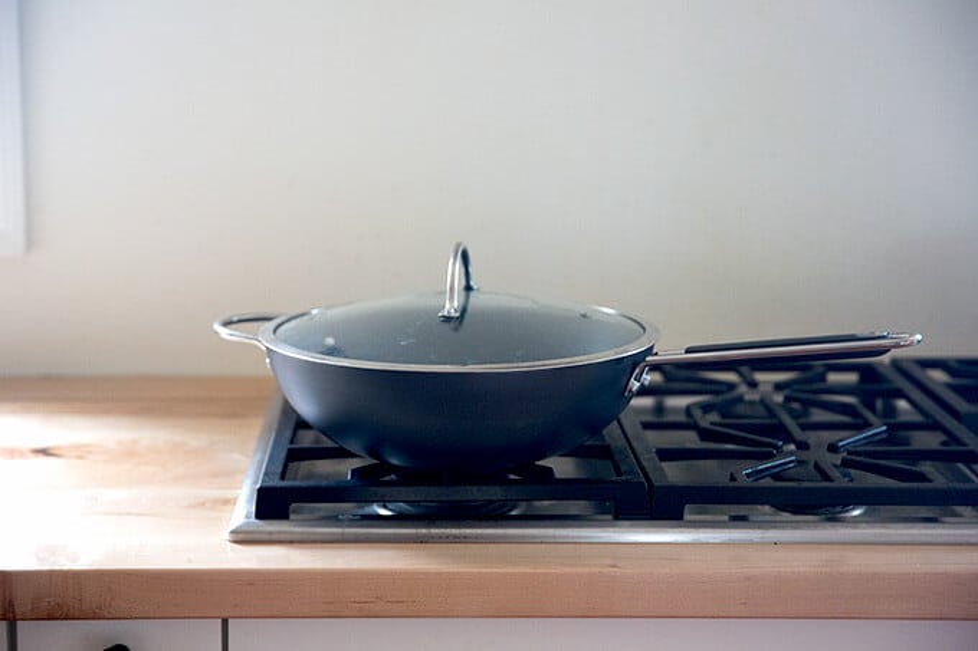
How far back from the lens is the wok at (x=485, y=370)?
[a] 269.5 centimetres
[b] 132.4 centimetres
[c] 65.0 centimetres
b
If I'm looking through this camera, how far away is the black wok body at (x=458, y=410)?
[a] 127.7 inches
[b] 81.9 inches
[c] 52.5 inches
c
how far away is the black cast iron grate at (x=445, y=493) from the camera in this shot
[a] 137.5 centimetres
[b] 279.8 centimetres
a
